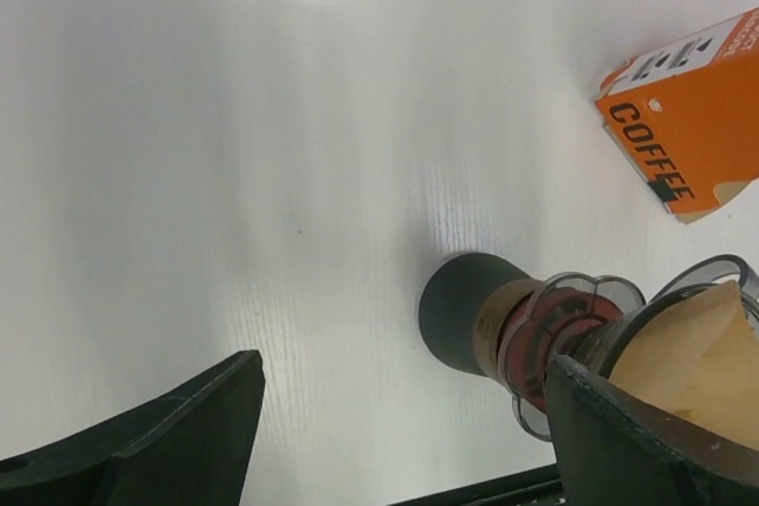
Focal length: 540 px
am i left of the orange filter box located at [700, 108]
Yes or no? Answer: Yes
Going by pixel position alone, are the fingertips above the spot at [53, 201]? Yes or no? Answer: No
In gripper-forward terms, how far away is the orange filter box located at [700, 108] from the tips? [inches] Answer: 9.6 in
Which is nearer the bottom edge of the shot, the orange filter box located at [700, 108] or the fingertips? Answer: The fingertips
